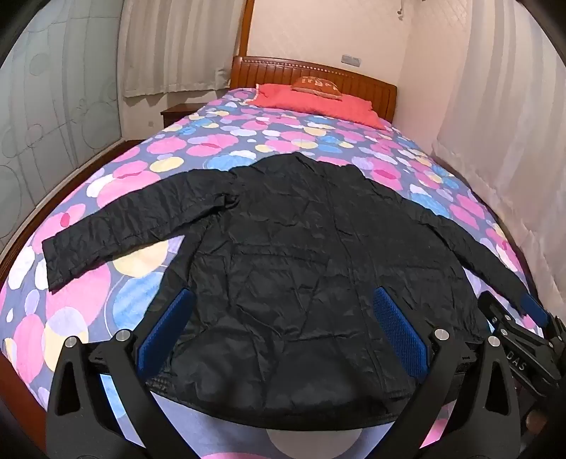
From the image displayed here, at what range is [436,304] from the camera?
255mm

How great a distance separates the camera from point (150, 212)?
325 millimetres

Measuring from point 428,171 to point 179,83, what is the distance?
200.5 centimetres

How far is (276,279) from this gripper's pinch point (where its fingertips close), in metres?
0.135

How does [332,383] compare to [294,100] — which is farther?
[294,100]

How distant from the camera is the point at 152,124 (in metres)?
1.777

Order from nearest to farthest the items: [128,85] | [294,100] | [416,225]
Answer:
[416,225] < [294,100] < [128,85]

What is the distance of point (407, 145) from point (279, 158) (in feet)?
3.353

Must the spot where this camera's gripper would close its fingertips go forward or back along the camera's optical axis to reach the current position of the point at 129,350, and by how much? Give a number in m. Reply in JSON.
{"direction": "back", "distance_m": 0.075}

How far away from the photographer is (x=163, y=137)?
0.669m

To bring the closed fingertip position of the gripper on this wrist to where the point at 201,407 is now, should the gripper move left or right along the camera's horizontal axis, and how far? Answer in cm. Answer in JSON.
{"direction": "left", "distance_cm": 7.6}

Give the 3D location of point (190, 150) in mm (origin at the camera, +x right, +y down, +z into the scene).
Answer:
(-286, -242, 594)

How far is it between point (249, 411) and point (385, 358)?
15.5cm

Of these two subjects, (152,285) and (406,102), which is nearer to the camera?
(152,285)

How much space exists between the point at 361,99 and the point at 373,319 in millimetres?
1694

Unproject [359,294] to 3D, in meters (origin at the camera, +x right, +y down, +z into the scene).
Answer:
(0.098, 0.085, 0.264)

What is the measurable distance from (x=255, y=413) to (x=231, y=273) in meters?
0.168

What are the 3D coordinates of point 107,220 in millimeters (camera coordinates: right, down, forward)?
(-312, -16, 292)

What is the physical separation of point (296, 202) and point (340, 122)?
3.322 feet

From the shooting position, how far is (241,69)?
1.421m

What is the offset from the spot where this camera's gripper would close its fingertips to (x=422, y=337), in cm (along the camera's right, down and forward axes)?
(5.3, 0.7, -6.7)

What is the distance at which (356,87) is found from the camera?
1.463 metres

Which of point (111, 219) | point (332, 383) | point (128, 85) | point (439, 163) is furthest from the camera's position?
point (128, 85)

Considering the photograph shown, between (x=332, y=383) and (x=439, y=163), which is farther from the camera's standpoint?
(x=439, y=163)

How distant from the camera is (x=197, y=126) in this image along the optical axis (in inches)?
31.48

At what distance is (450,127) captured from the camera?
0.783m

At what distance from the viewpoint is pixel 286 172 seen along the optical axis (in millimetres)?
466
